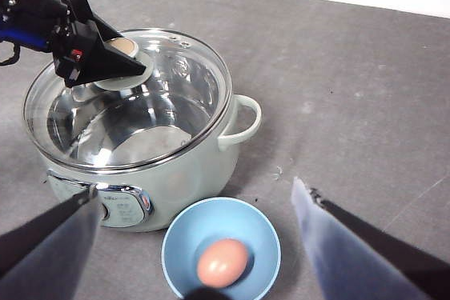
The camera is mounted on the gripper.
Measured in 3D, the distance from the egg near x=223, y=262 to the plate near x=178, y=242 is 55 mm.
The estimated width of the egg is 59 mm.
The distance from the camera to the plate is 397 mm.
The camera sees the egg at a depth of 374 mm.
